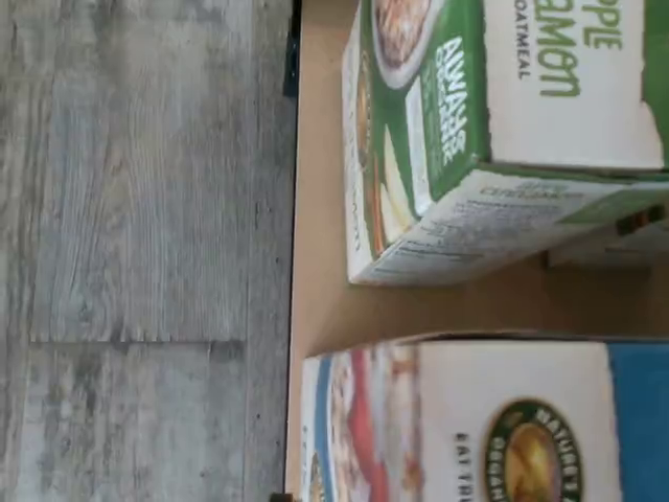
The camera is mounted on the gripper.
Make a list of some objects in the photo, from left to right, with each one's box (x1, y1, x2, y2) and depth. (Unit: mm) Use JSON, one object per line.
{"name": "brown cardboard box", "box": [286, 0, 669, 494], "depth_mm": 332}
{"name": "white and blue oatmeal box", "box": [301, 338, 669, 502], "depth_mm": 126}
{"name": "green oatmeal box", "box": [342, 0, 669, 284], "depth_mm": 141}

